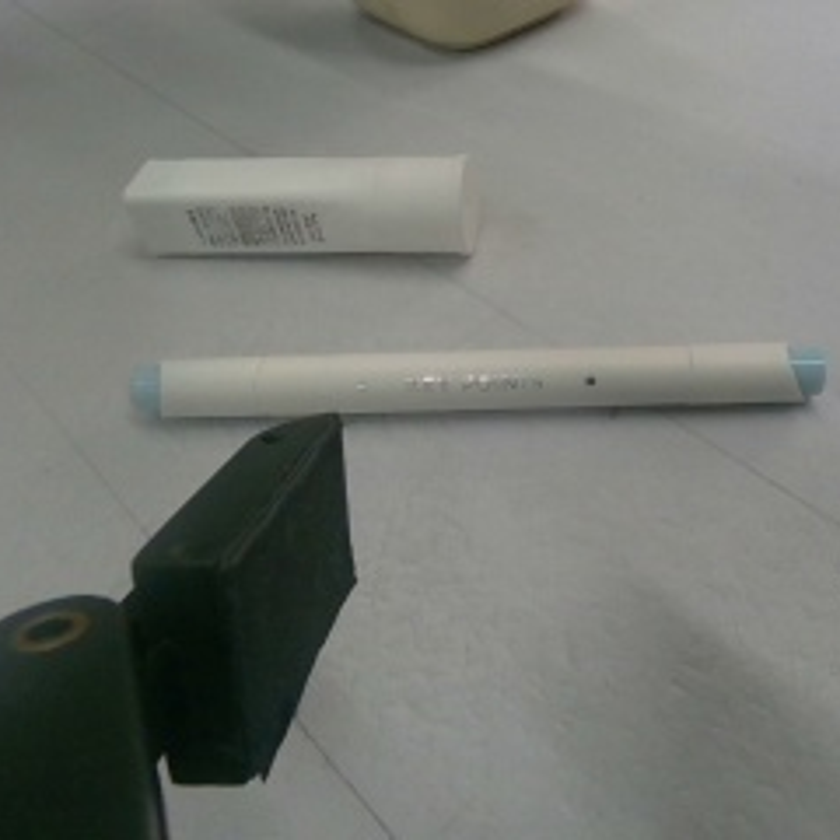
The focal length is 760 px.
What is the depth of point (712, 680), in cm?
12.8
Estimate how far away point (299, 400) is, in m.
0.161
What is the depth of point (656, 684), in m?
0.128
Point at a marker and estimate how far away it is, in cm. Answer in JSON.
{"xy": [701, 376], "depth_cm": 15.9}
